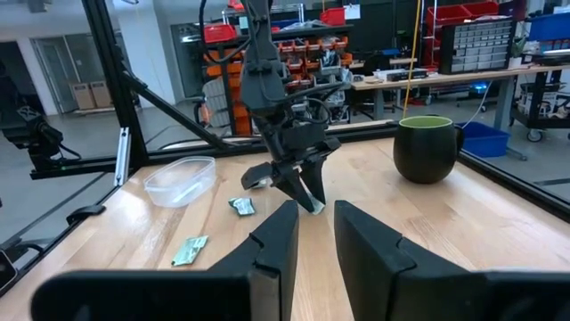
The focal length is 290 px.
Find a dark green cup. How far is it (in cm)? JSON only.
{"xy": [428, 141], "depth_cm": 46.6}
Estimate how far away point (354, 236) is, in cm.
8.2
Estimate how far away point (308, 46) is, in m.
2.282
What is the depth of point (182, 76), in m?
5.348
